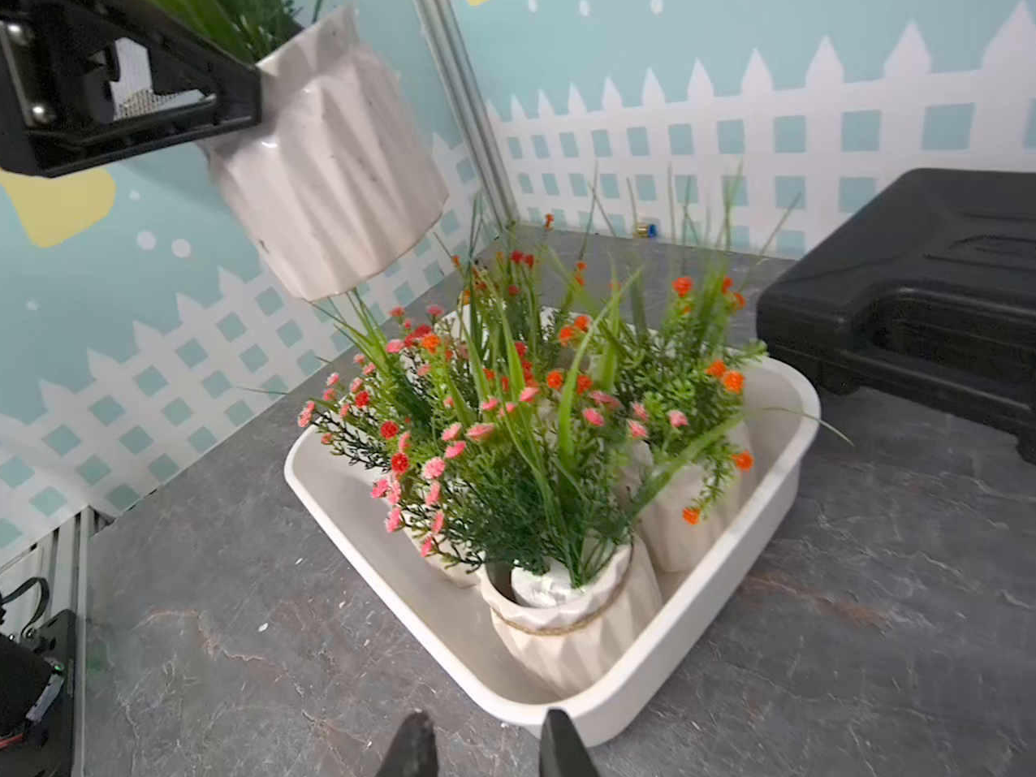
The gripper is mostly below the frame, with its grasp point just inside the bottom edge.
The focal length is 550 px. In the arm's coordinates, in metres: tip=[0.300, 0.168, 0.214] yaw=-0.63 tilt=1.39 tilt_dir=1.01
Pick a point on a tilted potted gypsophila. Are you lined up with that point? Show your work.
Tilted potted gypsophila: at (330, 183)
Where the gripper would land if lowered vertically: below the image
Error right in the image ≈ -0.045 m
Error up in the image ≈ 0.177 m
Image right, in the arm's axes = (cos(yaw), sin(yaw)) = (cos(-0.63), sin(-0.63)) = (0.808, -0.589)
Image up, in the arm's axes = (-sin(yaw), cos(yaw)) = (0.589, 0.808)
Move = error right × image right + error up × image up = -0.045 × (0.808, -0.589) + 0.177 × (0.589, 0.808) = (0.068, 0.170) m
Goal = tip + move = (0.300, 0.168) + (0.068, 0.170) = (0.368, 0.338) m
Length of the move = √(0.068² + 0.170²) = 0.183 m
Lined up (within 0.02 m)? 0.183 ≥ 0.02, so no
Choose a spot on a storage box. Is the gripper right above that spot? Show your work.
Storage box: at (653, 663)
Where the gripper would land if lowered vertically: below the image
Error right in the image ≈ 0.025 m
Error up in the image ≈ 0.096 m
Image right, in the arm's axes = (cos(yaw), sin(yaw)) = (cos(-0.63), sin(-0.63)) = (0.808, -0.589)
Image up, in the arm's axes = (-sin(yaw), cos(yaw)) = (0.589, 0.808)
Move = error right × image right + error up × image up = 0.025 × (0.808, -0.589) + 0.096 × (0.589, 0.808) = (0.077, 0.063) m
Goal = tip + move = (0.300, 0.168) + (0.077, 0.063) = (0.377, 0.231) m
Length of the move = √(0.077² + 0.063²) = 0.099 m
Lined up (within 0.02 m)? 0.099 ≥ 0.02, so no
